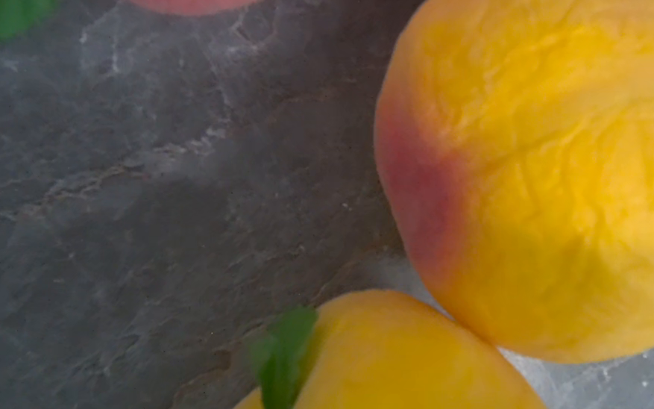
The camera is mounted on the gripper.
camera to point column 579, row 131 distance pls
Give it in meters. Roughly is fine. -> Close to 0.07 meters.
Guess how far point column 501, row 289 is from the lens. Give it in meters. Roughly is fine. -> It's 0.08 meters away.
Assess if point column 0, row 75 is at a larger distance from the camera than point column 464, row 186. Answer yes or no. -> yes
